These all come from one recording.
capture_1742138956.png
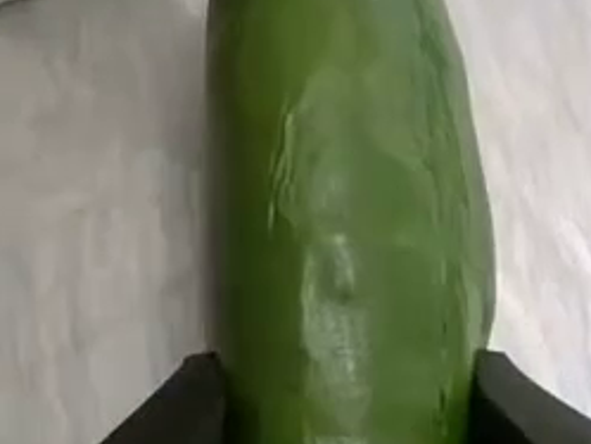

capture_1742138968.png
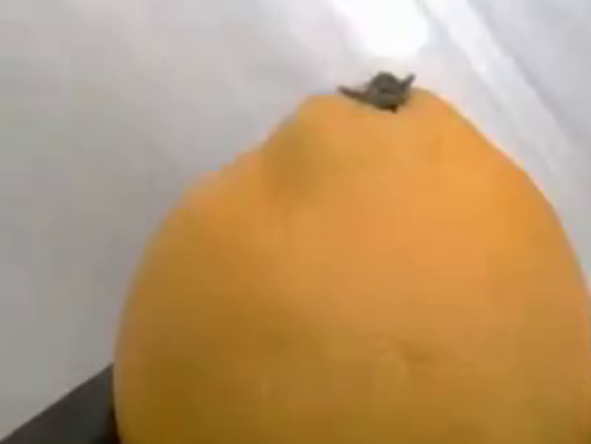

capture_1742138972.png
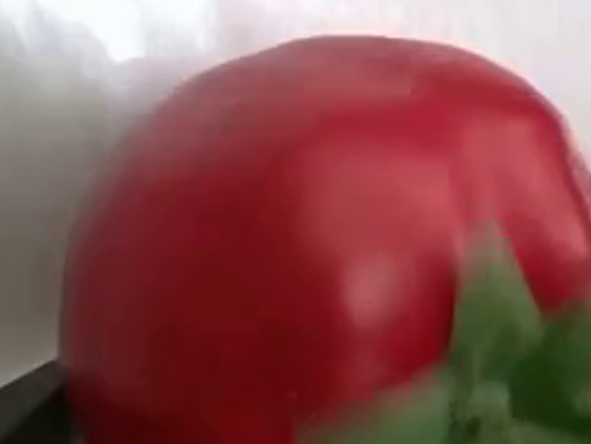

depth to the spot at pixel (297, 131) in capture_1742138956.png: 10.1 cm
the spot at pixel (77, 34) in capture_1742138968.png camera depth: 16.6 cm
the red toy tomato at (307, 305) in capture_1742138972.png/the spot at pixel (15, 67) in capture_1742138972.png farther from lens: the spot at pixel (15, 67) in capture_1742138972.png
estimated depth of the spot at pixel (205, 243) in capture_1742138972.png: 7.6 cm
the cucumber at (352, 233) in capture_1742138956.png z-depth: 9.6 cm
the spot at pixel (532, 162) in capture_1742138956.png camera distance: 16.5 cm
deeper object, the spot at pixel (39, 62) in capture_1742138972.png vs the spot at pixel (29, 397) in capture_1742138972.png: the spot at pixel (39, 62) in capture_1742138972.png
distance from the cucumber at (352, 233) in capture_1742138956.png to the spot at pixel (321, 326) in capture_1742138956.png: 1.3 cm
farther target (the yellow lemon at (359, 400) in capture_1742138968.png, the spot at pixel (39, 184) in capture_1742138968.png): the spot at pixel (39, 184) in capture_1742138968.png
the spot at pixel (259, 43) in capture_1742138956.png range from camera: 10.9 cm
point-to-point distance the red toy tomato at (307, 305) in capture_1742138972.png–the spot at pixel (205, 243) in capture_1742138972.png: 1.2 cm
